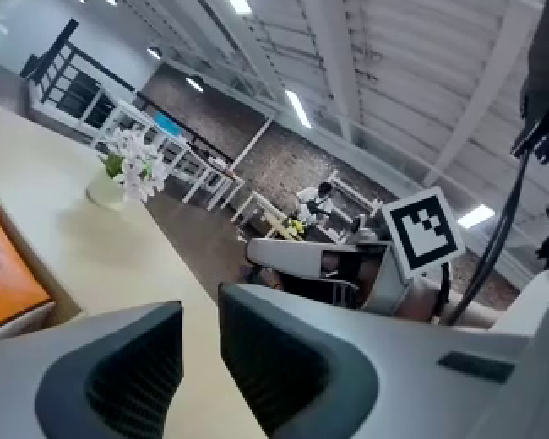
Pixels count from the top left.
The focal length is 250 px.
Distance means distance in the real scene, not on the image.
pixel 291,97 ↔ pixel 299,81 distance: 0.37 m
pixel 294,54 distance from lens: 3.49 m
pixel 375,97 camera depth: 3.49 m
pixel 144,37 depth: 4.05 m
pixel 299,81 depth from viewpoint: 4.23 m
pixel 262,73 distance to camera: 4.24 m
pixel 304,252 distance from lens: 0.22 m
